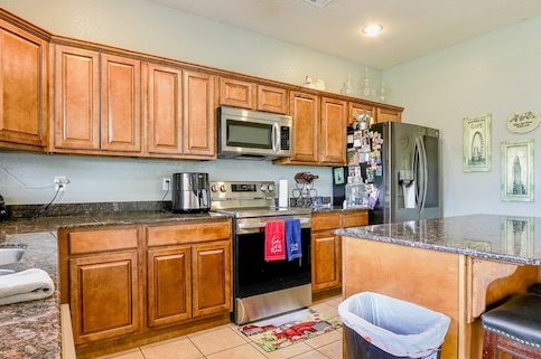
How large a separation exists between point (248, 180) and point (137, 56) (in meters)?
1.51

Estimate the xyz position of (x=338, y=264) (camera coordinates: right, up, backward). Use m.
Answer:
(0.71, -0.88, -3.53)

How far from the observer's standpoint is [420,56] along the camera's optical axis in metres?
4.37

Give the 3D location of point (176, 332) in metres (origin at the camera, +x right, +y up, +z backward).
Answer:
(-0.72, -1.19, -2.68)

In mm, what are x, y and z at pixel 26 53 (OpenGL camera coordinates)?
(-1585, 818, -2388)

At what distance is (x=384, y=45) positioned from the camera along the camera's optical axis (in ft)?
13.4

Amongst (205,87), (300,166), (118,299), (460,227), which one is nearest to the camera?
(460,227)

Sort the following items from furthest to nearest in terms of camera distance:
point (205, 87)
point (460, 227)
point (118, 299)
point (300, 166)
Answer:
point (300, 166) > point (205, 87) > point (118, 299) > point (460, 227)

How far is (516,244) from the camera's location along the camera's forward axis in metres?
1.37

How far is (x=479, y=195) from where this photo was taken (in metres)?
3.72

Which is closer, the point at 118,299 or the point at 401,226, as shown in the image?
the point at 401,226

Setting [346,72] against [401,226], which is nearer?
[401,226]

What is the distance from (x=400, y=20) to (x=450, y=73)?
105 cm

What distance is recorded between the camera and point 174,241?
8.61 feet

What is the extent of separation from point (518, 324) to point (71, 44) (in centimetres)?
308

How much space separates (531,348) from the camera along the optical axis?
1193 millimetres

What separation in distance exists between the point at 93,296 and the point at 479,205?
3.77 m

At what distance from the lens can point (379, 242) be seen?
1703 mm

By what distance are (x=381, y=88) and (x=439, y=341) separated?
13.4 feet

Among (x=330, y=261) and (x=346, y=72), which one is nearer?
(x=330, y=261)

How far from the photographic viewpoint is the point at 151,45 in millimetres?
3225

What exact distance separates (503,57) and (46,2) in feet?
13.7

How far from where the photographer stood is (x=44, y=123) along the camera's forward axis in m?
2.49
